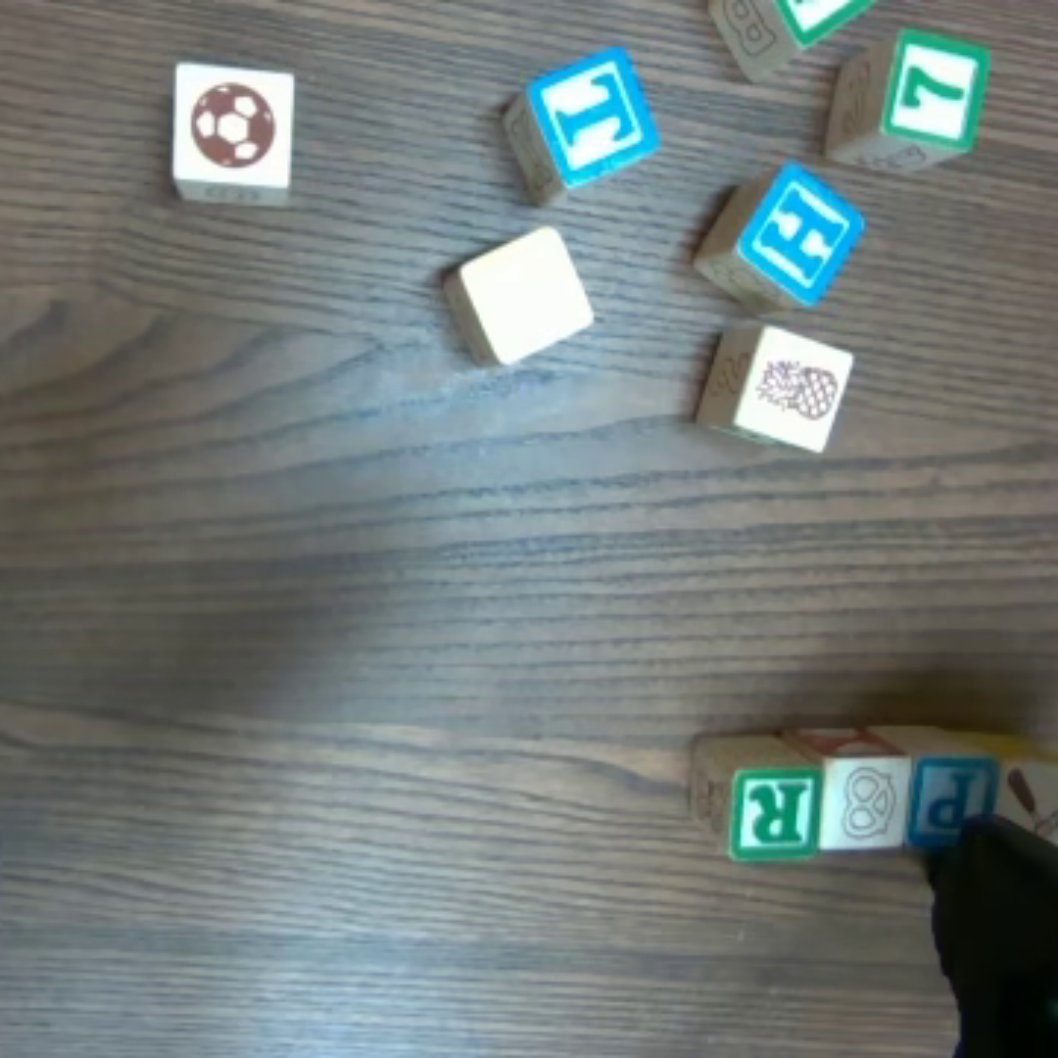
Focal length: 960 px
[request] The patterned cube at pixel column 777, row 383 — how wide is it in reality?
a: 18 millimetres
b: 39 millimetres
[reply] b
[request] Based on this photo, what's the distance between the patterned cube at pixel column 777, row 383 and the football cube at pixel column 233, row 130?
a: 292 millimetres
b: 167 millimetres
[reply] b
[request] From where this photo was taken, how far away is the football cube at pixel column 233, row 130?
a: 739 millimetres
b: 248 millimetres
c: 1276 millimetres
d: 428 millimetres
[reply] b
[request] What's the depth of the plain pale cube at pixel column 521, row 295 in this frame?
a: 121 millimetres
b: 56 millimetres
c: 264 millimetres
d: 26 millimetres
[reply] c
